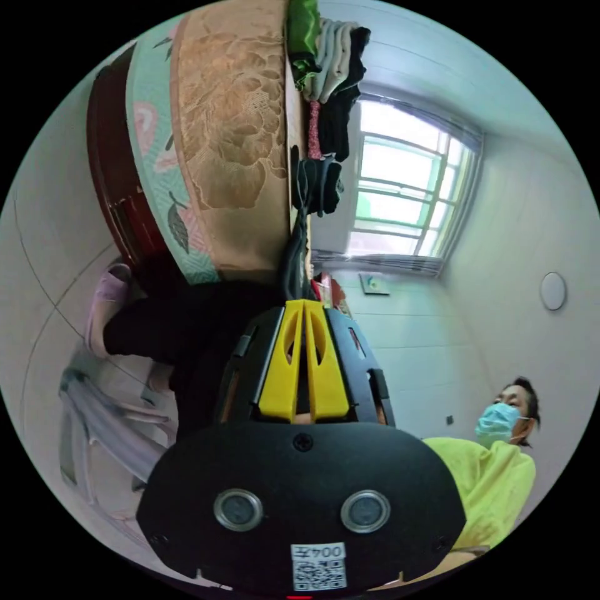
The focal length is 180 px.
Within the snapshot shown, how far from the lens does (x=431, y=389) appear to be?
2.022 metres

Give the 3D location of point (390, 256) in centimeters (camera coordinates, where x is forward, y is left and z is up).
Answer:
(337.0, -186.0, 105.7)

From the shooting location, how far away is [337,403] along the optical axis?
6.4cm

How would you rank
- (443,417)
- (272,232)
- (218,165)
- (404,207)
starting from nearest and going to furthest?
(218,165) → (272,232) → (443,417) → (404,207)

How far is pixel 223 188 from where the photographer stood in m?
0.263

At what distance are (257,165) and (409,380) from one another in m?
2.843

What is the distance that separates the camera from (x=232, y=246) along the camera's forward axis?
361 mm

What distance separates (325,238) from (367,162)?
158.3 cm

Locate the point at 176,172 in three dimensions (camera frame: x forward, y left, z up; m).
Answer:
(0.214, 0.231, 0.245)

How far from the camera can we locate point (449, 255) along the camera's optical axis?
9.631ft

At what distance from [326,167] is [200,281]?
0.997m

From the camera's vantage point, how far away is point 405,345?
2.527 meters

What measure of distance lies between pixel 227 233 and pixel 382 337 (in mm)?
2825

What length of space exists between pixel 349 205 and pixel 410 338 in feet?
8.163

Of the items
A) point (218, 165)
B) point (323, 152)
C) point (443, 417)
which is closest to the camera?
point (218, 165)

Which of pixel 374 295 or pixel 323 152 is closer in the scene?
pixel 323 152

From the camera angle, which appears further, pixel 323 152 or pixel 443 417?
pixel 443 417

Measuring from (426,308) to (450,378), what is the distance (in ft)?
4.735

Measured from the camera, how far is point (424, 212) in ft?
8.443

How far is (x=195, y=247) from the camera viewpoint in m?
0.343

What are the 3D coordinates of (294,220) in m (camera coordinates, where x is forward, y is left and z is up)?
(0.424, 0.022, 0.223)

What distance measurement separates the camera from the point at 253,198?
0.301 metres

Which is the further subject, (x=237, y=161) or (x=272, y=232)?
(x=272, y=232)
